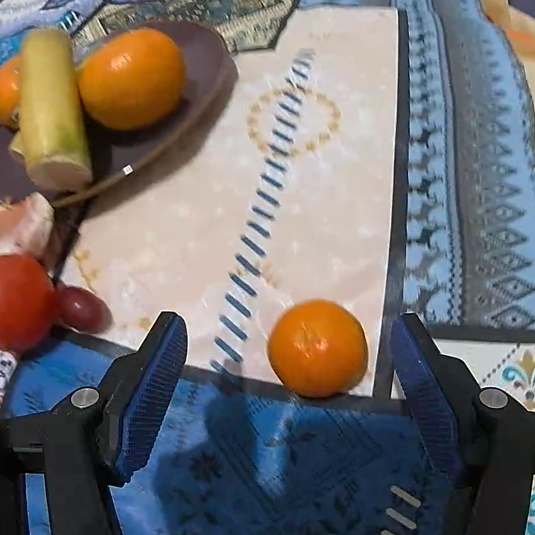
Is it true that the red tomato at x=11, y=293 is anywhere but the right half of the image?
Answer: yes
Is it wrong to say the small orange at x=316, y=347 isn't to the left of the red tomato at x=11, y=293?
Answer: no
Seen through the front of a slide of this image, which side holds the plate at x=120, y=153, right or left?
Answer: left
